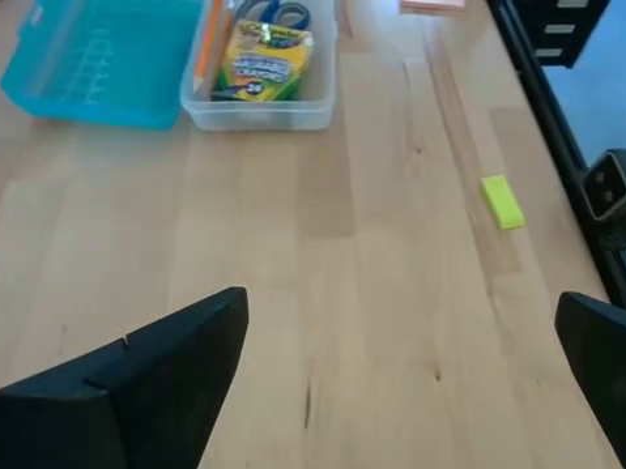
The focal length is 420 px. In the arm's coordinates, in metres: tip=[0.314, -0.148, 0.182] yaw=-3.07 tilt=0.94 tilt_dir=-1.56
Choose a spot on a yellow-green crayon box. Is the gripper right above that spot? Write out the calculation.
Yellow-green crayon box: pixel (269, 47)
Going straight down, the gripper lands at: (358, 433)
Offset right in the picture ≈ -0.089 m
Offset up in the picture ≈ 0.316 m
Picture right, in the arm's axes = (cos(yaw), sin(yaw)) = (cos(-3.07), sin(-3.07)) = (-0.997, -0.072)
Picture up, in the arm's axes = (-sin(yaw), cos(yaw)) = (0.072, -0.997)
Move = offset right · picture right + offset up · picture up = -0.089 · (-0.997, -0.072) + 0.316 · (0.072, -0.997) = (0.111, -0.309) m
Target = tip + move = (0.314, -0.148) + (0.111, -0.309) = (0.425, -0.457) m
Length of the move = √(0.111² + (-0.309)²) = 0.328 m
Lined up (within 0.02 m)? 0.328 ≥ 0.02, so no
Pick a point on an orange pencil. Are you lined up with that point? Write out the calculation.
Orange pencil: pixel (211, 32)
Going straight down, the gripper lands at: (358, 433)
Offset right in the picture ≈ -0.147 m
Offset up in the picture ≈ 0.338 m
Picture right, in the arm's axes = (cos(yaw), sin(yaw)) = (cos(-3.07), sin(-3.07)) = (-0.997, -0.072)
Picture up, in the arm's axes = (-sin(yaw), cos(yaw)) = (0.072, -0.997)
Move = offset right · picture right + offset up · picture up = -0.147 · (-0.997, -0.072) + 0.338 · (0.072, -0.997) = (0.171, -0.326) m
Target = tip + move = (0.314, -0.148) + (0.171, -0.326) = (0.485, -0.474) m
Length of the move = √(0.171² + (-0.326)²) = 0.368 m
Lined up (within 0.02 m)? 0.368 ≥ 0.02, so no
